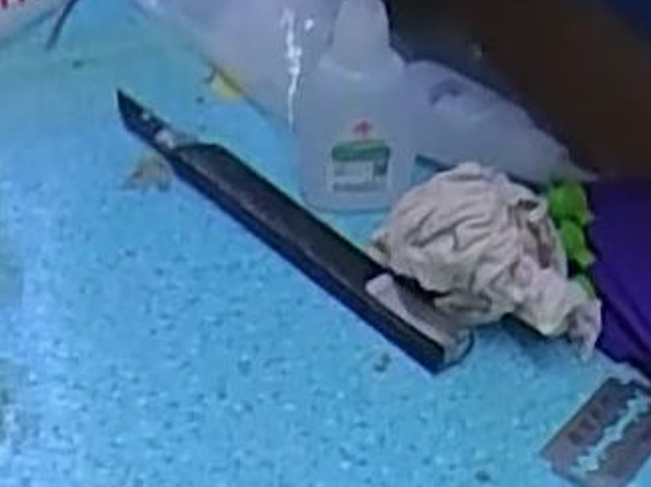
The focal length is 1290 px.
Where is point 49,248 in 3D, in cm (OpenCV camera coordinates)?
(-8.1, 0.2, 37.8)

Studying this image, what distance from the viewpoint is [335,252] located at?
37.0 centimetres

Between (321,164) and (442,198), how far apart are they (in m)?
0.07

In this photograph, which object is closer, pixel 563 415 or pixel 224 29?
pixel 563 415

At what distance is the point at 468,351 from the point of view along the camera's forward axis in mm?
345

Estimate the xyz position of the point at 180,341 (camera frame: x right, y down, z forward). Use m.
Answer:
(-0.040, 0.027, 0.352)

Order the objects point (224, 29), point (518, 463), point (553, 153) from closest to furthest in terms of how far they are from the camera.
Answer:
point (518, 463) < point (553, 153) < point (224, 29)

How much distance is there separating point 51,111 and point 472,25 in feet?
0.52

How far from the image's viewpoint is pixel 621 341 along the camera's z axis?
34.5 cm

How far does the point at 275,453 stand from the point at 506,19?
193mm

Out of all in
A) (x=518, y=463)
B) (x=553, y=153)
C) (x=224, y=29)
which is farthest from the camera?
(x=224, y=29)

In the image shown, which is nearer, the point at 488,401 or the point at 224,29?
the point at 488,401

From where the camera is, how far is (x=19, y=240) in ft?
1.26

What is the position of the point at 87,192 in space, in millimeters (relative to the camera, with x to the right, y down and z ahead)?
(-74, -16, 403)

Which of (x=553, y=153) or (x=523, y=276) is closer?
(x=523, y=276)

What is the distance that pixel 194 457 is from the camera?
1.044ft

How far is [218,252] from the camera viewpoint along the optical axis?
379 mm

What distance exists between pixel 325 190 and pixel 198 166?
0.04m

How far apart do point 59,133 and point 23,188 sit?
0.03m

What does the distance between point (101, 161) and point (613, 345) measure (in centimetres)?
17.5

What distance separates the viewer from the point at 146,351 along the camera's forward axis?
1.138 feet

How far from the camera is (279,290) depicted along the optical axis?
0.37m

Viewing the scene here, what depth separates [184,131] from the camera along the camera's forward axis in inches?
16.86
